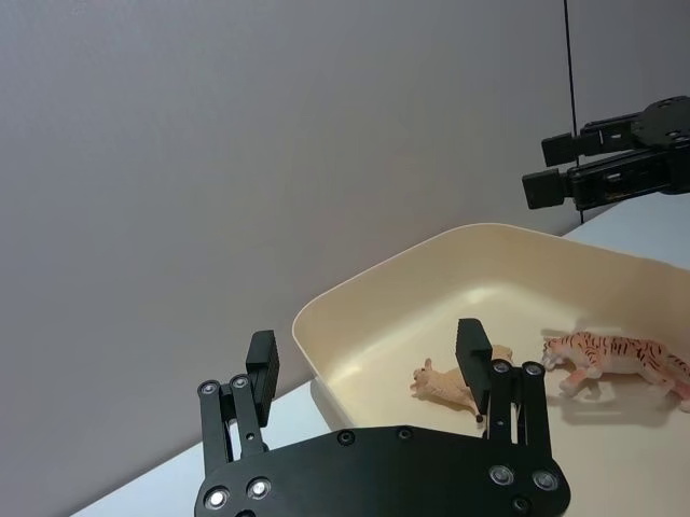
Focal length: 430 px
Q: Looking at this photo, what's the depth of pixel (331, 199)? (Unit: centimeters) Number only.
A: 38.0
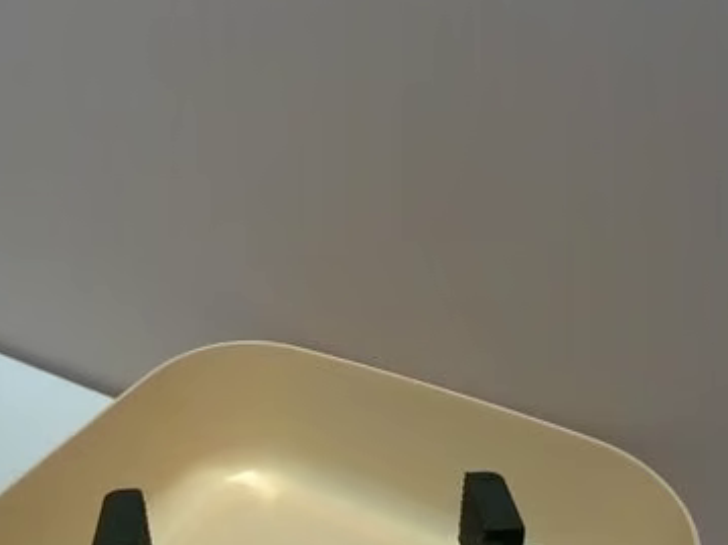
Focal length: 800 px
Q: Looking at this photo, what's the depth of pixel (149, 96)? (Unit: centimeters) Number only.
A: 36.9
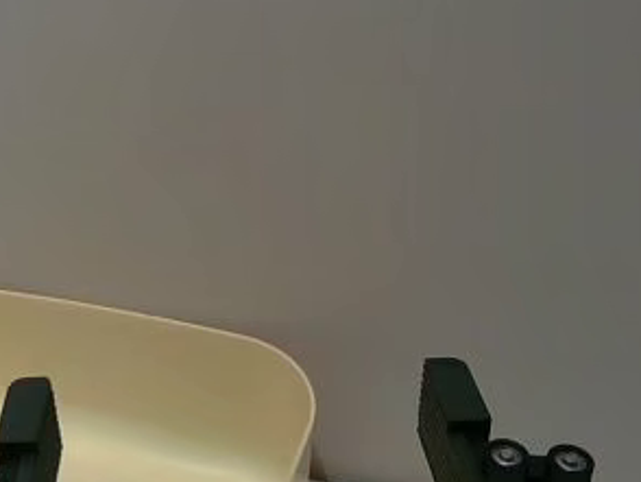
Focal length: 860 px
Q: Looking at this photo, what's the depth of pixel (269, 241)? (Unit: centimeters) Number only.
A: 39.3
